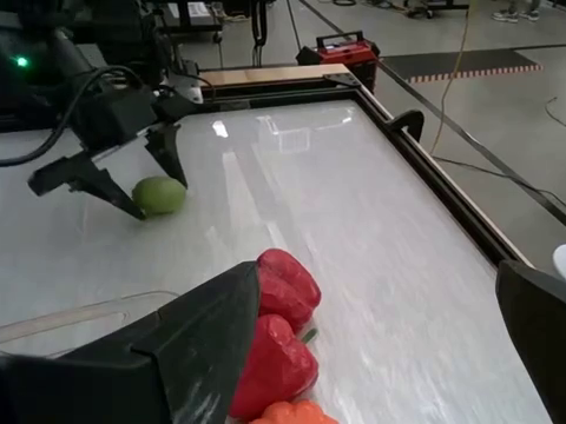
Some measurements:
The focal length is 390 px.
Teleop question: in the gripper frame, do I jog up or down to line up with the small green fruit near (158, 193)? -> down
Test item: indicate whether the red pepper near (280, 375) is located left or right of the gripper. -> left
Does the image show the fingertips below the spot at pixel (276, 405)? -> no
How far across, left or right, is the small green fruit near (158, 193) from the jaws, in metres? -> 0.230 m to the left
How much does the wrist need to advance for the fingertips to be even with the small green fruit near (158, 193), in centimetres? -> 34.4 cm
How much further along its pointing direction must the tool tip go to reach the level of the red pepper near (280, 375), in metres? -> 0.125 m
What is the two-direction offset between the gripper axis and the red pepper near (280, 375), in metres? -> 0.055 m to the left; 0.152 m down
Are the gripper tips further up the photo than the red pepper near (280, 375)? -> yes
